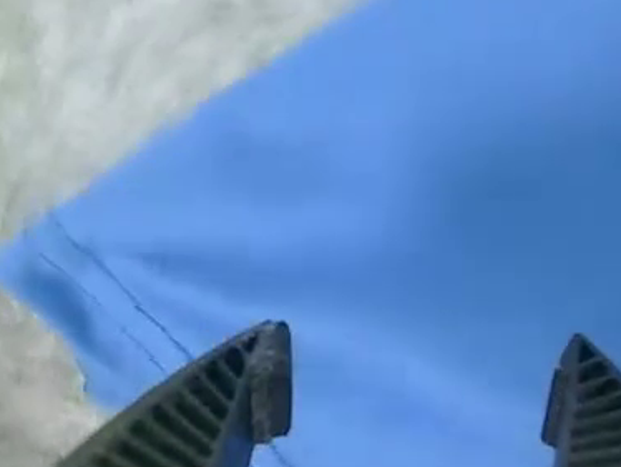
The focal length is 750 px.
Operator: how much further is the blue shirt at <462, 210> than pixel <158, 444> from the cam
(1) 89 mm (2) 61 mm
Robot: 1
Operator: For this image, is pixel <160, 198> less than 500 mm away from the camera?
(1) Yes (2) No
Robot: 1
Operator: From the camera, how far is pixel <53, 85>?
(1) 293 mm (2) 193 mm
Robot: 2
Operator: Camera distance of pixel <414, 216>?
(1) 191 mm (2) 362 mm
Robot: 1
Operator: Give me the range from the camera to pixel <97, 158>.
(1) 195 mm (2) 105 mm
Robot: 1
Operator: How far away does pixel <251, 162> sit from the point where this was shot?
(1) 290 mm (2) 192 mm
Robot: 2
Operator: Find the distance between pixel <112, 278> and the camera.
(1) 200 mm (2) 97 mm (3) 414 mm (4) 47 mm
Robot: 1
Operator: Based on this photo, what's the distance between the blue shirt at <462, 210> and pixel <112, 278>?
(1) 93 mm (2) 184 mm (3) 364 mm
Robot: 1
